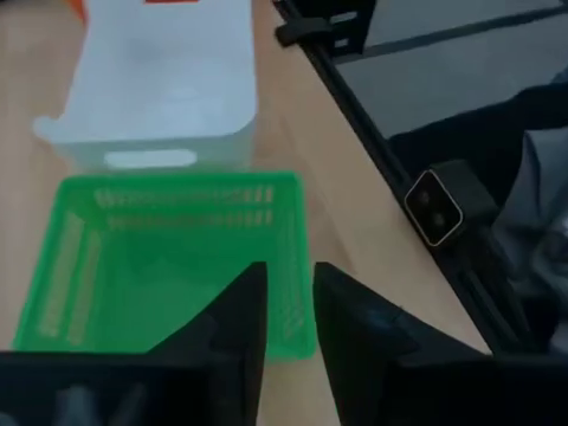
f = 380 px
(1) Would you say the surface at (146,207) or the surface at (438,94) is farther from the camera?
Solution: It would be the surface at (438,94).
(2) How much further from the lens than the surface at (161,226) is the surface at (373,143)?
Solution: 63 mm behind.
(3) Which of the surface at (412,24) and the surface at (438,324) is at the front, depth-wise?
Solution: The surface at (438,324), I think.
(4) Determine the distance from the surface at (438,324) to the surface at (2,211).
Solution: About 335 mm apart.
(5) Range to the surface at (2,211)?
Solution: Roughly 287 mm from the viewpoint.
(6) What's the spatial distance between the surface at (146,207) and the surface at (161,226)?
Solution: 22 mm or so.
